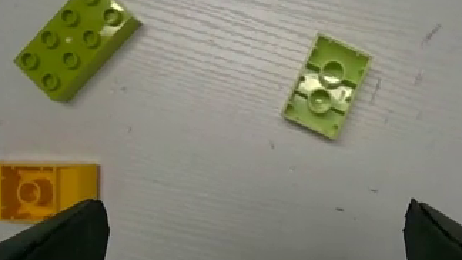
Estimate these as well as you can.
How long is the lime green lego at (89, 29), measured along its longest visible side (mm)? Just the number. 60
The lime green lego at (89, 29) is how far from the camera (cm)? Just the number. 29.5
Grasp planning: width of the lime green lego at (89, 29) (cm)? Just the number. 3.5
